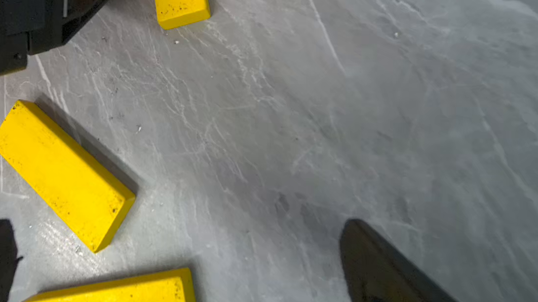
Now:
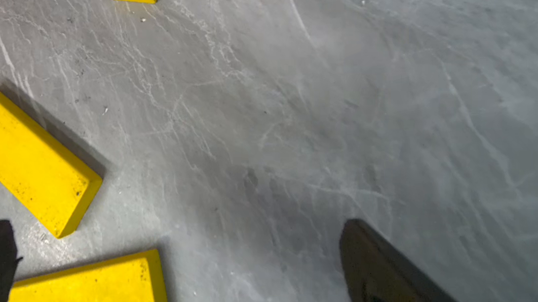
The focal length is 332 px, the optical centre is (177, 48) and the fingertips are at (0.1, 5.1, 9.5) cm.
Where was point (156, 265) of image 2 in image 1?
[189, 283]
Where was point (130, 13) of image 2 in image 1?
[163, 35]
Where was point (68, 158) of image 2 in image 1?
[104, 175]
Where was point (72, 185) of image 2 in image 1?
[109, 202]
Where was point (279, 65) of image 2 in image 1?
[311, 93]
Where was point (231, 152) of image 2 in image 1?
[263, 176]
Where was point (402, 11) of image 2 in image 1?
[436, 44]
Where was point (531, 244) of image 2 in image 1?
out of view
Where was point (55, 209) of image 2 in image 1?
[92, 224]
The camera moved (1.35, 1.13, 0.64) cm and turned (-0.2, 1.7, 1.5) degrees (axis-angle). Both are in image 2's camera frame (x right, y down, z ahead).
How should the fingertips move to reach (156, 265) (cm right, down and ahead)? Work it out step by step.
Same point in image 1: (189, 283)
Lens distortion: small
Corrected for the turn = (189, 283) rotated by (0.2, -1.7, -1.5) degrees = (185, 281)
Disparity in x = 185 − 156 = 29 px
Pixels from centre = 185 − 177 = 8 px
Depth = (focal length × move right − pixels from centre × move ahead) / disparity = (332 × 1.35 − 8 × 0.64) / 29 = (448.2 − 5.12) / 29 = 443.08 / 29 = 15.3 cm
Right of the camera ≈ -1.0 cm
Down from the camera ≈ 9.3 cm
Offset = (right, down, depth) − fingertips = (-1.0, 9.3, 15.3) − (0.1, 5.1, 9.5) = (-1.1, 4.2, 5.8) cm
Between the fingers? no
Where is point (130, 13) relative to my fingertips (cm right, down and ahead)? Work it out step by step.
Same point in image 1: (163, 35)
Lens distortion: small
Corrected for the turn = (163, 35) rotated by (0.2, -1.7, -1.5) degrees = (153, 34)
Disparity in x = 153 − 130 = 23 px
Pixels from centre = 153 − 177 = -24 px
Depth = (focal length × move right − pixels from centre × move ahead) / disparity = (332 × 1.35 − (-24) × 0.64) / 23 = (448.2 − (-15.36)) / 23 = 463.56 / 23 = 20.2 cm
Right of the camera = (x − centre x) × depth / focal length = (130 − 177) × 20.2 / 332 = -2.9 cm
Down from the camera = (y − centre y) × depth / focal length = (13 − 48) × 20.2 / 332 = -2.1 cm
Offset = (right, down, depth) − fingertips = (-2.9, -2.1, 20.2) − (0.1, 5.1, 9.5) = (-3.0, -7.2, 10.7) cm
Between the fingers? no
